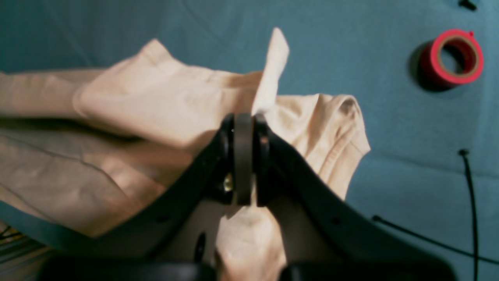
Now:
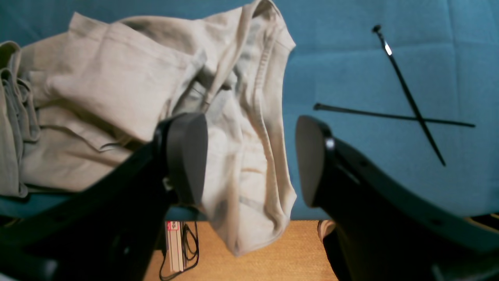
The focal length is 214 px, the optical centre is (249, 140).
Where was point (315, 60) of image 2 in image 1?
[384, 168]
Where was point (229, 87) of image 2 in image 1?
hidden
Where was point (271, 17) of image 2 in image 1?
[350, 113]
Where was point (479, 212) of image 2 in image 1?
out of view
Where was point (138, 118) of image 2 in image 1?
hidden
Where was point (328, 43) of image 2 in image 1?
[404, 153]
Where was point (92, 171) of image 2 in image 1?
hidden
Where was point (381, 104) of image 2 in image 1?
[445, 234]
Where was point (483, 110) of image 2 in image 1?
out of view
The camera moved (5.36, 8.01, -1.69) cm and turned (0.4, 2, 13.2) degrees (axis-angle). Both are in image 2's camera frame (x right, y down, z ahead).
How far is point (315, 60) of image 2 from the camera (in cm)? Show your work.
Same point in image 1: (384, 168)
Lens distortion: small
With the camera's turn undone = (384, 168) rotated by (-0.4, -2, -13.2) degrees = (377, 139)
Disparity in y = 139 - 60 = 79 px
Pixels from centre = 139 - 140 = -1 px
Depth = (focal length * move down - pixels from centre * move ahead) / disparity = (214 * 8.01 - (-1) * (-1.69)) / 79 = (1714.14 - 1.69) / 79 = 1712.45 / 79 = 21.7 cm
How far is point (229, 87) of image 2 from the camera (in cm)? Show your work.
Same point in image 1: hidden, so can't triangulate
Estimated depth: about 20.7 cm
